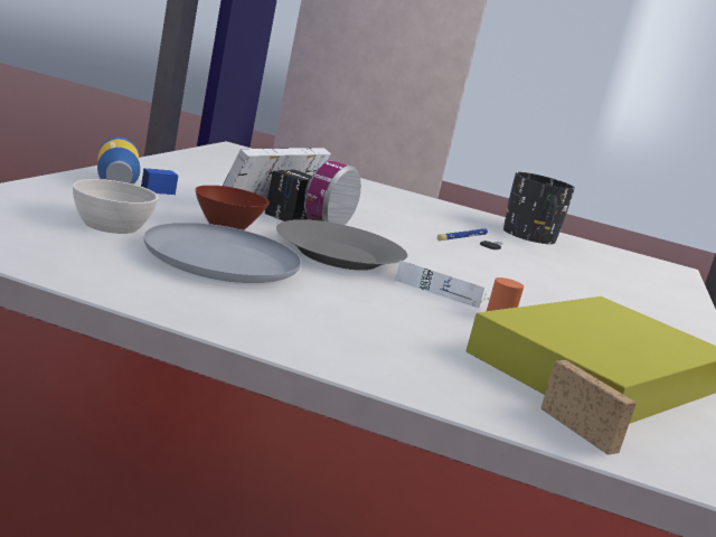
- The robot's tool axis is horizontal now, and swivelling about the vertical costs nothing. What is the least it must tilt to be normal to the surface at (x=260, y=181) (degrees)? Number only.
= 19
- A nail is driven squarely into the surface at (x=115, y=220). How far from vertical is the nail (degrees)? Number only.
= 64
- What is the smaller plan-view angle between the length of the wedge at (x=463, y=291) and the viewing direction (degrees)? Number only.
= 71
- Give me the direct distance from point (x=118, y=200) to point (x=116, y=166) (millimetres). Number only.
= 91
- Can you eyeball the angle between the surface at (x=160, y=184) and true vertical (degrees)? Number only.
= 0
